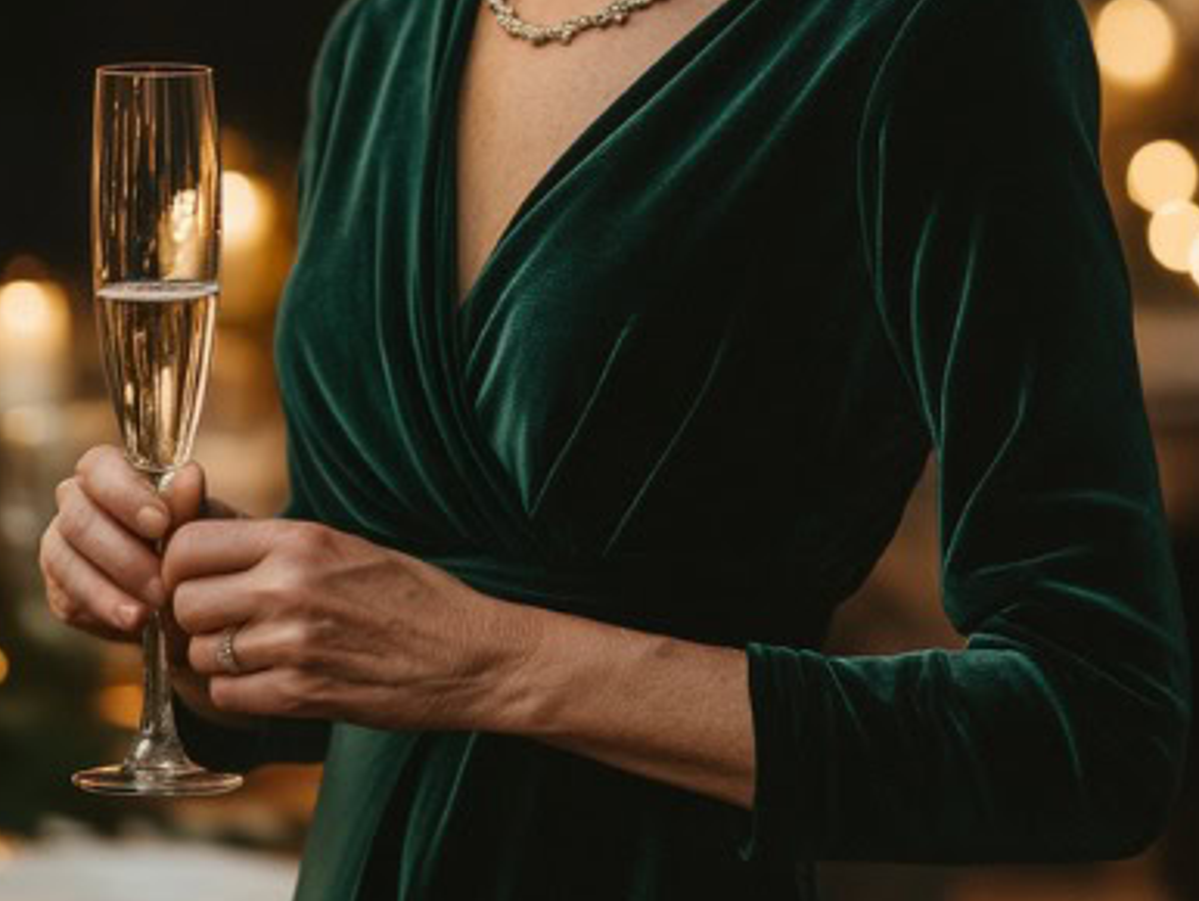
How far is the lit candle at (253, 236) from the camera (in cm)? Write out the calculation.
Endpoints: (247, 173), (247, 322)
Real size ~ 17.4 cm
Size in pixels = 322 - 173 = 149 px
Focal length ~ 3260 px
Depth = focal length * real size / size in pixels = 3260 * 17.4 / 149 = 380.7 cm
